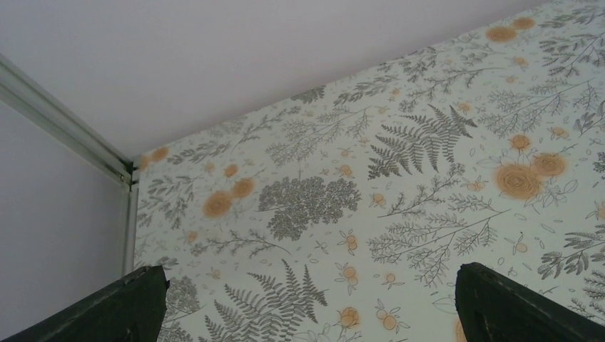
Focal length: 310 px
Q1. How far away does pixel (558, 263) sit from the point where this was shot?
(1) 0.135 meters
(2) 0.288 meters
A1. 2

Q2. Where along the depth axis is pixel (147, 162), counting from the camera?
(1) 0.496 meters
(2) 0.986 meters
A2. 1

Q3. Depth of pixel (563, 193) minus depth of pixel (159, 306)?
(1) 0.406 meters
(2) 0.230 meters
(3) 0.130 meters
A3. 2

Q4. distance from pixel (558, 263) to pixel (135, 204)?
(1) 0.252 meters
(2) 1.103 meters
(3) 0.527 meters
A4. 3

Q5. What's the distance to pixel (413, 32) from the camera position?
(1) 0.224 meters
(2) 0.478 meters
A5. 2

